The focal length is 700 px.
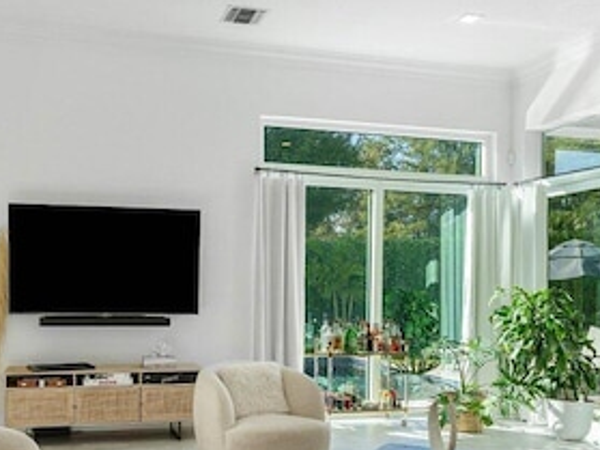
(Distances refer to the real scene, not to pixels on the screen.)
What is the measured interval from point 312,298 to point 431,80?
236 cm

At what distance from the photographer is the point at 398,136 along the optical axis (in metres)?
6.94

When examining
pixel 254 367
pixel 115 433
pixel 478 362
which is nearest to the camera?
pixel 254 367

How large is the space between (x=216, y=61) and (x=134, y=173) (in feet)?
4.04

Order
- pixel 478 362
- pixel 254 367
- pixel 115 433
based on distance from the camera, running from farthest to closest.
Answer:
1. pixel 478 362
2. pixel 115 433
3. pixel 254 367

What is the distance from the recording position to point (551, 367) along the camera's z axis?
594 cm

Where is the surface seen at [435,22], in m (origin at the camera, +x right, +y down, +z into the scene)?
(1.04, -1.57, 5.83)

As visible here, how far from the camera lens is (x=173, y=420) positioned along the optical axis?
5.34 m

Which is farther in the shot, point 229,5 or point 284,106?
point 284,106

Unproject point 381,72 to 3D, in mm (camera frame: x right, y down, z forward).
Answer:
(732, -1395, 6785)

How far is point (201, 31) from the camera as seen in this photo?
587cm

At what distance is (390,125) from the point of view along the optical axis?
22.4 feet

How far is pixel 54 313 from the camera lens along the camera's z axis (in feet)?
17.9

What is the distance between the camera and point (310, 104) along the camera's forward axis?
257 inches

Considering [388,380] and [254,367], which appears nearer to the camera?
[254,367]

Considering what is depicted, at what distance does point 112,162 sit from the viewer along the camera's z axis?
579 cm

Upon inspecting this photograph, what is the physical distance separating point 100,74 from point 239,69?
122 centimetres

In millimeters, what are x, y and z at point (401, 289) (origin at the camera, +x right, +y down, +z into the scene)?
(955, 638, 6833)

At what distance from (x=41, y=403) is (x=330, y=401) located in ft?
8.69

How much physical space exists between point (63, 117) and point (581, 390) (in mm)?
4817

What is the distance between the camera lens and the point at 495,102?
23.5 ft

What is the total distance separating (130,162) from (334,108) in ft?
6.45

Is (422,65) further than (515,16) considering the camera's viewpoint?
Yes
